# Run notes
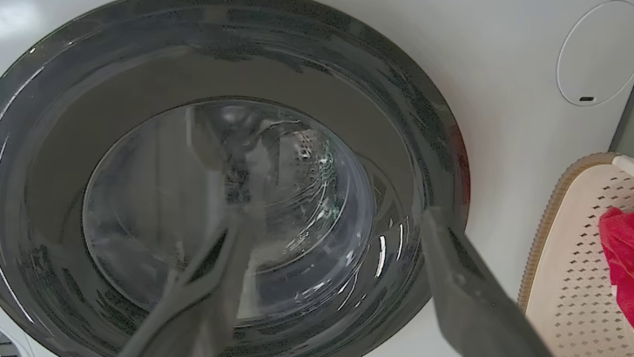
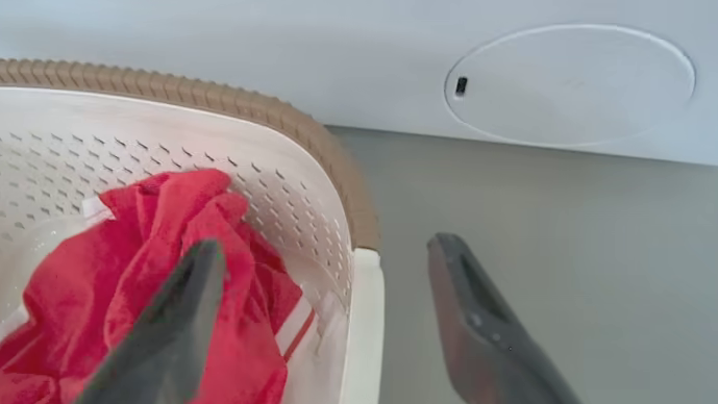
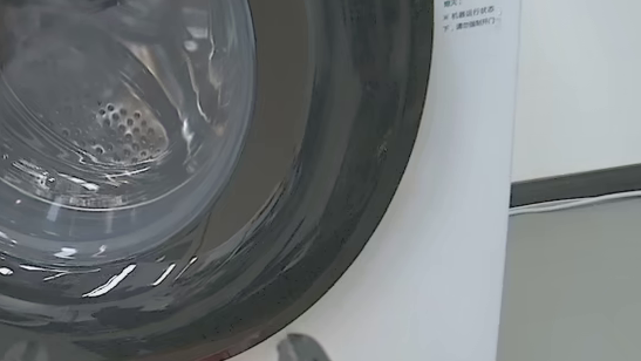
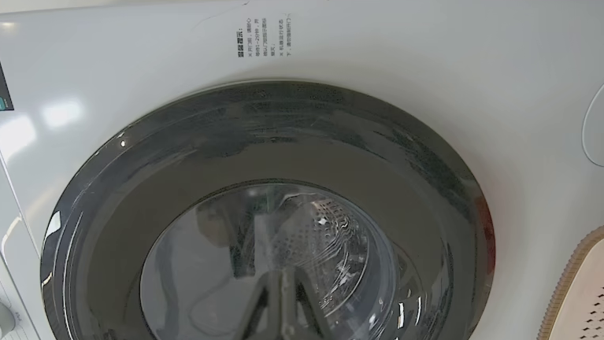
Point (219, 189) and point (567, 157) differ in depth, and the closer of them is point (219, 189).
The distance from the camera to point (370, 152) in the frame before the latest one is 362 mm.
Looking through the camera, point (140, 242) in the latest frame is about 368 mm away.
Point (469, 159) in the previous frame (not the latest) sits 414 mm from the camera.
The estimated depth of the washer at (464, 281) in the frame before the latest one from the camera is 456 mm.
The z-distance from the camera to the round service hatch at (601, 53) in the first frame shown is 410 mm.
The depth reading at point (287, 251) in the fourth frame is 469 mm.
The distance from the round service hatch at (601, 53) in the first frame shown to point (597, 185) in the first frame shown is 134 mm.
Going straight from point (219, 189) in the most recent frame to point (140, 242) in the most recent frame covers 99 mm.
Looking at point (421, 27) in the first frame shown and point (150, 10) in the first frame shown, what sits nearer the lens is point (150, 10) in the first frame shown.
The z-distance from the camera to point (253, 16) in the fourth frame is 338 mm.
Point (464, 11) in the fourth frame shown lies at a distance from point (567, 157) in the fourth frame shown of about 198 mm.
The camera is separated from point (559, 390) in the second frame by 71 mm.
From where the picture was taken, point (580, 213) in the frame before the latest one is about 918 mm away.
